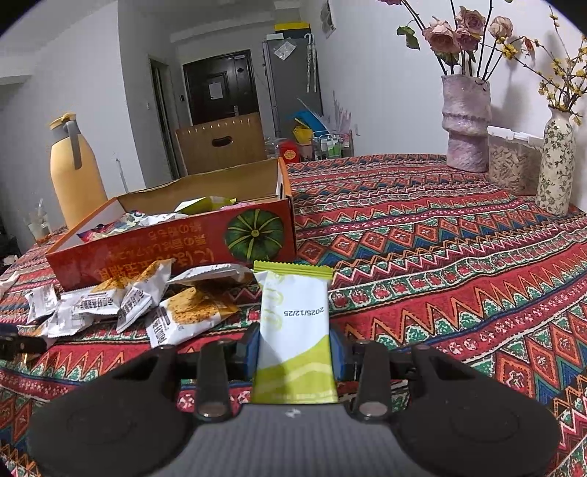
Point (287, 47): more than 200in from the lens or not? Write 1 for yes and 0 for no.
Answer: 0
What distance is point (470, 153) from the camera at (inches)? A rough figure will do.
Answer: approx. 20in
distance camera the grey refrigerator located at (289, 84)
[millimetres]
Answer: approx. 2508mm
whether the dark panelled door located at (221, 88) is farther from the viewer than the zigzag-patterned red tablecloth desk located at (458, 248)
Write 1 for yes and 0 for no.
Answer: 1
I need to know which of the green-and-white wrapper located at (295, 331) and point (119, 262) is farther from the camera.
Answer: point (119, 262)
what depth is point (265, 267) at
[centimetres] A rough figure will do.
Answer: approx. 17cm
